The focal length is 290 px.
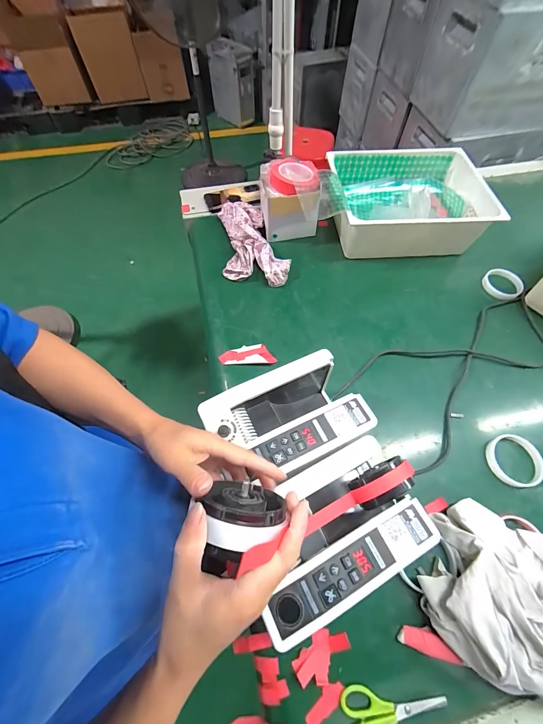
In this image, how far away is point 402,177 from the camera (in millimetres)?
793

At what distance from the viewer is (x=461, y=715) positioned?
0.352m

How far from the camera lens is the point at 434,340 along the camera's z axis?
2.001 ft

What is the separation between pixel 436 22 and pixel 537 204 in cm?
83.3

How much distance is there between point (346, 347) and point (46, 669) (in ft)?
1.829

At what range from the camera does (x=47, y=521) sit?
0.575 ft

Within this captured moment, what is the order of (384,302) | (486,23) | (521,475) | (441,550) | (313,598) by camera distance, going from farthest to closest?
(486,23), (384,302), (521,475), (441,550), (313,598)

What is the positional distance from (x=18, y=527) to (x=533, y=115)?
1743 millimetres

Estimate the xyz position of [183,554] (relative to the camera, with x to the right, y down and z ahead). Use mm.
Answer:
(-59, 129, 195)

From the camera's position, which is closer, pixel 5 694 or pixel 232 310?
pixel 5 694

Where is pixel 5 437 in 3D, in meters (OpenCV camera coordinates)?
(-0.165, 0.047, 0.180)

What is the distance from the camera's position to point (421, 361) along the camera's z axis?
584 mm

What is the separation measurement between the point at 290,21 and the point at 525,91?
1.005 metres

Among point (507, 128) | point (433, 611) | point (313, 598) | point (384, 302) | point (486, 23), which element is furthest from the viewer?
point (507, 128)

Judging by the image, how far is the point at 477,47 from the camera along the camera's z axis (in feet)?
2.939

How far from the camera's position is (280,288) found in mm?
677

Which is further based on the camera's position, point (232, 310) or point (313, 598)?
point (232, 310)

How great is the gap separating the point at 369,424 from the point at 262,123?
2743 mm

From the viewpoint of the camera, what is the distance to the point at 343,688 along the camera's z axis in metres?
0.363

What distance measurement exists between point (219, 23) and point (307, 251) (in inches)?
86.23

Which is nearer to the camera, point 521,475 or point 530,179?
point 521,475

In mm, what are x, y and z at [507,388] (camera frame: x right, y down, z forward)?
(451, 52, 557)

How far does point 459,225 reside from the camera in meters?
0.643
